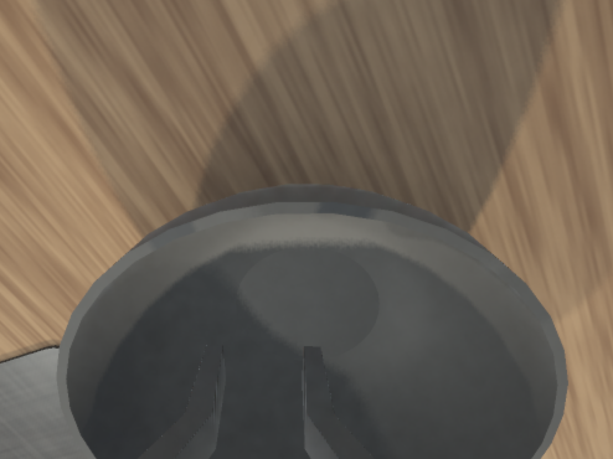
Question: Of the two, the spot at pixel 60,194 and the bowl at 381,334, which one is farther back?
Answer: bowl at 381,334

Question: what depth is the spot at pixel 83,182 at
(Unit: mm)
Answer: 173

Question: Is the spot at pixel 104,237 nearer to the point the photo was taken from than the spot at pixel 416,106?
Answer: No

